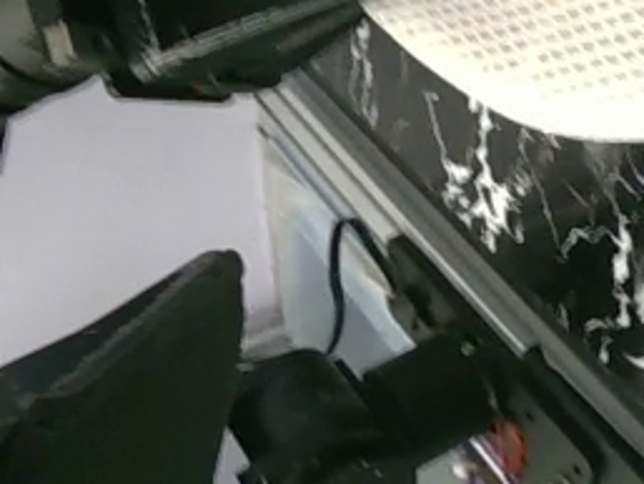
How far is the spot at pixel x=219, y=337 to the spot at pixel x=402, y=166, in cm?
Roughly 45.5 centimeters
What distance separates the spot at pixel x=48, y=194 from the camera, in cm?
Roughly 75.4 centimeters
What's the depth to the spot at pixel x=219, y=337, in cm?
Roughly 13.9 centimeters
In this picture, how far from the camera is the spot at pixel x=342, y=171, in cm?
Roughly 67.2 centimeters
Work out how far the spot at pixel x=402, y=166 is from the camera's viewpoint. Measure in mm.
Roughly 586 millimeters
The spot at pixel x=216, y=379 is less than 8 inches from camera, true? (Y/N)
Y
